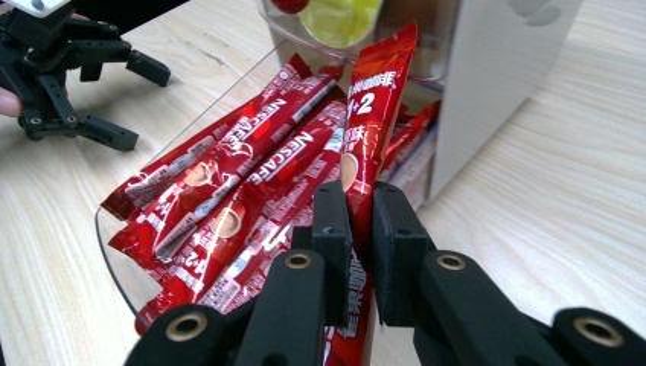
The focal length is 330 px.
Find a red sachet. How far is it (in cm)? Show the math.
Position in the image: (143, 186)
Edge pixels: (111, 212), (302, 61)
Apparent size = sqrt((302 - 111)^2 + (212 - 61)^2) = 243 px
True size: about 14.0 cm
Depth = focal length * true size / apparent size = 330 * 14.0 / 243 = 19.0 cm
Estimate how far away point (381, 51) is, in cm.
11.4
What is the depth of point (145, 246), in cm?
15.9
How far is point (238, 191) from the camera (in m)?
0.169
